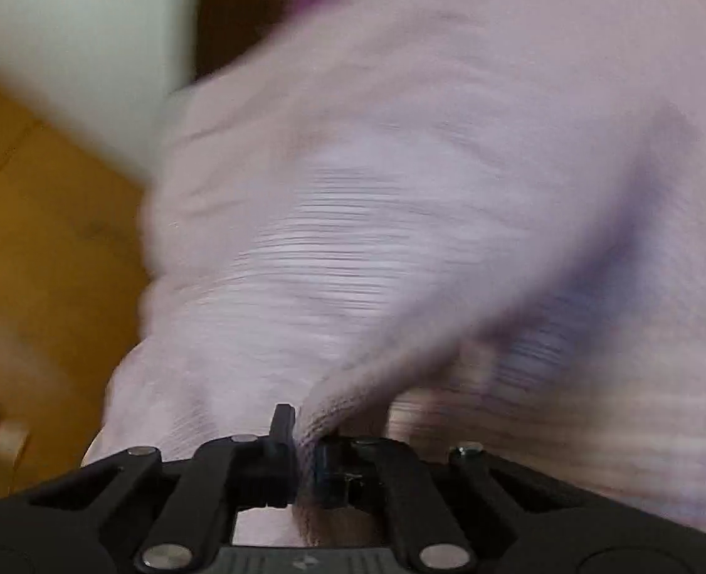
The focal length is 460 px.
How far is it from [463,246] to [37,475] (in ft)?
10.726

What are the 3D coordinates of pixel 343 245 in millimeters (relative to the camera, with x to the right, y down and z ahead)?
(-7, -32, 368)

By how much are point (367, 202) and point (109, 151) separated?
2.966 m

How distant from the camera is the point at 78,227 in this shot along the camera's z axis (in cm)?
264.7

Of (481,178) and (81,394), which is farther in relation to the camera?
(81,394)

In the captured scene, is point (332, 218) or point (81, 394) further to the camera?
point (81, 394)

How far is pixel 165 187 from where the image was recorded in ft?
3.791

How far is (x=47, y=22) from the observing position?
1.738 meters

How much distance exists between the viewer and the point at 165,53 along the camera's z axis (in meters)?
1.744

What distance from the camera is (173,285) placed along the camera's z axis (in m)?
1.200

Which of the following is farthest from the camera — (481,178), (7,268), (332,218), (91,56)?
(7,268)

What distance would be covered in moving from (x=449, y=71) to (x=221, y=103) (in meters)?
0.718

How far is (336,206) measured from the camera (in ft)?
1.283

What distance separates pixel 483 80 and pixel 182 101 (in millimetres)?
994

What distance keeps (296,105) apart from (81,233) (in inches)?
101.47

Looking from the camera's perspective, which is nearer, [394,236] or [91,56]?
[394,236]

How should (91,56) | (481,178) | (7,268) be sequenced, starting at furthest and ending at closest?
1. (7,268)
2. (91,56)
3. (481,178)

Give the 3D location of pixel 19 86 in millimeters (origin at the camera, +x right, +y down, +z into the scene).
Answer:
(-2228, -1433, 2401)

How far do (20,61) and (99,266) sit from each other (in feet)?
4.861

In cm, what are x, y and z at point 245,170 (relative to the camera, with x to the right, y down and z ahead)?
(-20.1, -22.4, 86.0)

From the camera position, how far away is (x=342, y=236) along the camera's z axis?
0.372 m

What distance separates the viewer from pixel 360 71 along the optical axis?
1.555 ft

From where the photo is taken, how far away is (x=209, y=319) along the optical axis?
0.481 m
